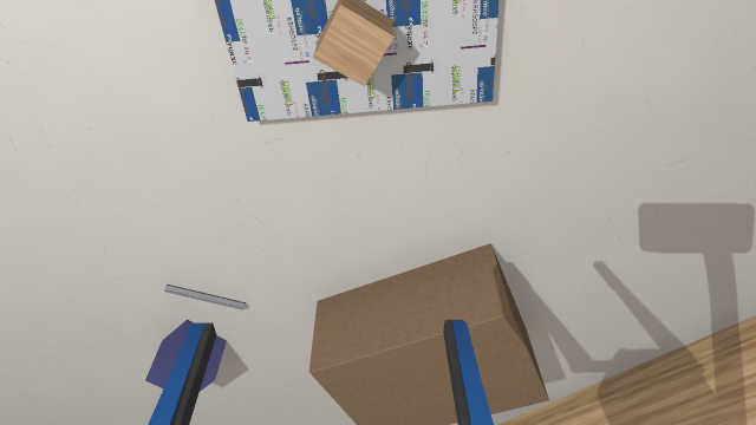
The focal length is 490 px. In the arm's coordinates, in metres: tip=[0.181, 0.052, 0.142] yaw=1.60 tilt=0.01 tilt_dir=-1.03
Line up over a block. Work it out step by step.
Block: pixel (354, 39)
Going straight down, the gripper lands at: (353, 42)
Offset right in the image ≈ 0.001 m
Offset up in the image ≈ 0.001 m
Image right, in the arm's axes = (cos(yaw), sin(yaw)) = (cos(1.60), sin(1.60)) = (-0.029, 1.000)
Image up, in the arm's axes = (-sin(yaw), cos(yaw)) = (-1.000, -0.029)
Move = offset right * image right + offset up * image up = 0.001 * (-0.029, 1.000) + 0.001 * (-1.000, -0.029) = (-0.001, 0.001) m
New position = tip + move = (0.181, 0.052) + (-0.001, 0.001) = (0.180, 0.053) m
Distance to move = sqrt((-0.001)^2 + 0.001^2) = 0.001 m
Lined up already (within 0.02 m)? 0.001 < 0.02, so yes
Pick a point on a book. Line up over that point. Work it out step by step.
Book: pixel (408, 76)
Going straight down, the gripper lands at: (353, 42)
Offset right in the image ≈ 0.039 m
Offset up in the image ≈ -0.037 m
Image right, in the arm's axes = (cos(yaw), sin(yaw)) = (cos(1.60), sin(1.60)) = (-0.029, 1.000)
Image up, in the arm's axes = (-sin(yaw), cos(yaw)) = (-1.000, -0.029)
Move = offset right * image right + offset up * image up = 0.039 * (-0.029, 1.000) + (-0.037) * (-1.000, -0.029) = (0.036, 0.040) m
New position = tip + move = (0.181, 0.052) + (0.036, 0.040) = (0.217, 0.092) m
Distance to move = sqrt(0.036^2 + 0.040^2) = 0.054 m
Lined up already (within 0.02 m)? 0.054 >= 0.02, so no
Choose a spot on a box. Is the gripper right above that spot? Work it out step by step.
Box: pixel (404, 345)
Going straight down, the gripper lands at: (353, 42)
Offset right in the image ≈ 0.041 m
Offset up in the image ≈ -0.255 m
Image right, in the arm's axes = (cos(yaw), sin(yaw)) = (cos(1.60), sin(1.60)) = (-0.029, 1.000)
Image up, in the arm's axes = (-sin(yaw), cos(yaw)) = (-1.000, -0.029)
Move = offset right * image right + offset up * image up = 0.041 * (-0.029, 1.000) + (-0.255) * (-1.000, -0.029) = (0.254, 0.048) m
New position = tip + move = (0.181, 0.052) + (0.254, 0.048) = (0.435, 0.100) m
Distance to move = sqrt(0.254^2 + 0.048^2) = 0.258 m
Lined up (within 0.02 m)? 0.258 >= 0.02, so no
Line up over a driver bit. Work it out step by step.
Driver bit: pixel (204, 296)
Going straight down, the gripper lands at: (353, 42)
Offset right in the image ≈ -0.164 m
Offset up in the image ≈ -0.282 m
Image right, in the arm's axes = (cos(yaw), sin(yaw)) = (cos(1.60), sin(1.60)) = (-0.029, 1.000)
Image up, in the arm's axes = (-sin(yaw), cos(yaw)) = (-1.000, -0.029)
Move = offset right * image right + offset up * image up = -0.164 * (-0.029, 1.000) + (-0.282) * (-1.000, -0.029) = (0.287, -0.156) m
New position = tip + move = (0.181, 0.052) + (0.287, -0.156) = (0.468, -0.104) m
Distance to move = sqrt(0.287^2 + (-0.156)^2) = 0.327 m
Lined up already (within 0.02 m)? 0.327 >= 0.02, so no
